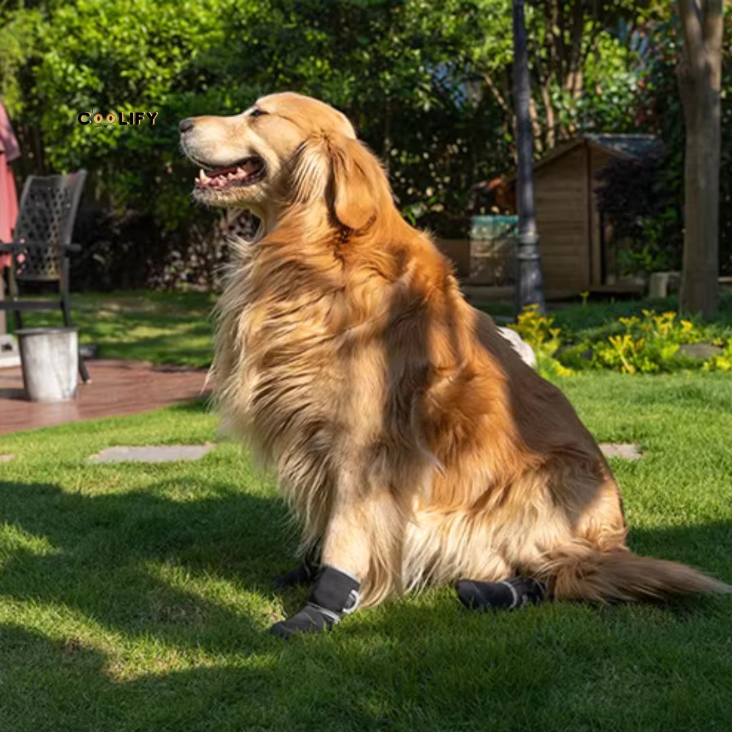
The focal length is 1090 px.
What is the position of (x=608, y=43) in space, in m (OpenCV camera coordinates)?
(5.19, -6.91, 23.38)

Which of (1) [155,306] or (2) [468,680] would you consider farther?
(1) [155,306]

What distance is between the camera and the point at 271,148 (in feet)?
12.2

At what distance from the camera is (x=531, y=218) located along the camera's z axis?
12.9m

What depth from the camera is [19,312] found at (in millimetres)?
11078

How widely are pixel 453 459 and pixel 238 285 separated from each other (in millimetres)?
959

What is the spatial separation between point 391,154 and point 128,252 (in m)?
6.83

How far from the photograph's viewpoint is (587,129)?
21656 millimetres

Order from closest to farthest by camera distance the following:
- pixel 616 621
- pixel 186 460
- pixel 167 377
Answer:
1. pixel 616 621
2. pixel 186 460
3. pixel 167 377

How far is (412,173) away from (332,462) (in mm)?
18604

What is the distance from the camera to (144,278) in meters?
24.2

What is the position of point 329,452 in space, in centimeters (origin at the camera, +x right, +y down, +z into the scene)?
(-12, 28, 357)

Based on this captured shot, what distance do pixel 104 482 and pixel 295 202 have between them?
246 cm

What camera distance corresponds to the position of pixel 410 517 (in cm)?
360

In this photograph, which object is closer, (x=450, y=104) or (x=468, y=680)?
(x=468, y=680)

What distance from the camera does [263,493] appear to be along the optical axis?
5270 millimetres

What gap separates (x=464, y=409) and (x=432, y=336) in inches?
10.4

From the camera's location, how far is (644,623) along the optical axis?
130 inches

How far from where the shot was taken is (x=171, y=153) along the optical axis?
20.8 metres

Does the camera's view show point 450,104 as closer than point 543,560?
No

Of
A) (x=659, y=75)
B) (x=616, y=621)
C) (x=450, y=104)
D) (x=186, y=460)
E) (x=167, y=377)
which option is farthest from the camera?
(x=450, y=104)

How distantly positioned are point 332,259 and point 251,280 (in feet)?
1.03

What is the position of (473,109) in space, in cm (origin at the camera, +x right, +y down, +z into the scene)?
(213, -509, 2166)
